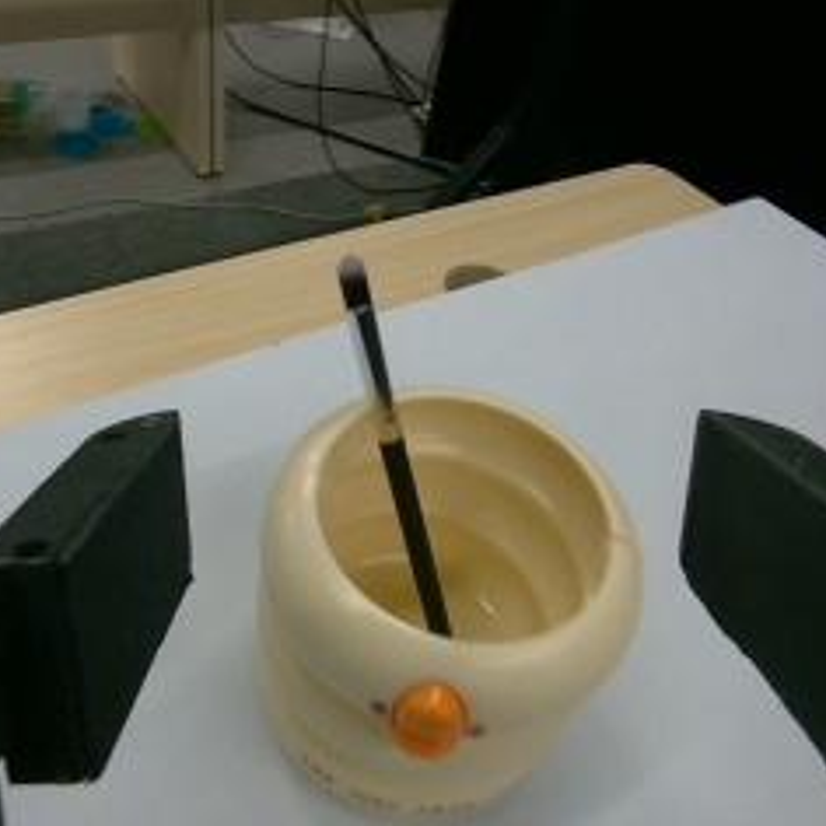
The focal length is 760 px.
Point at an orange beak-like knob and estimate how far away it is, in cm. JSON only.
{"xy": [425, 719], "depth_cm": 16.6}
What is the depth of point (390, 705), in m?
0.170
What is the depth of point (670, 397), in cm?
38.9
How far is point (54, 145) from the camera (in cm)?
170.4
